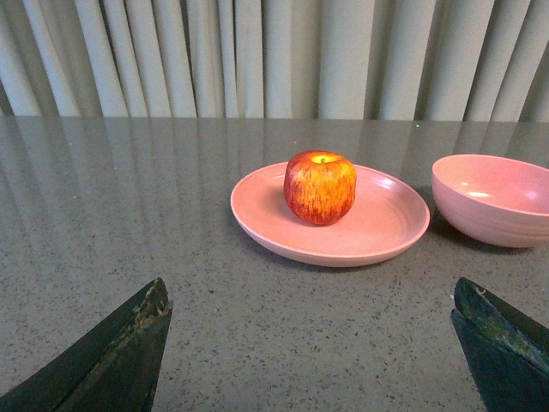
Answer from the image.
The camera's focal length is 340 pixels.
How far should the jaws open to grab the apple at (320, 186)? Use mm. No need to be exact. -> About 66 millimetres.
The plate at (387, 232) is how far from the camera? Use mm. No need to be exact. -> About 329 millimetres.
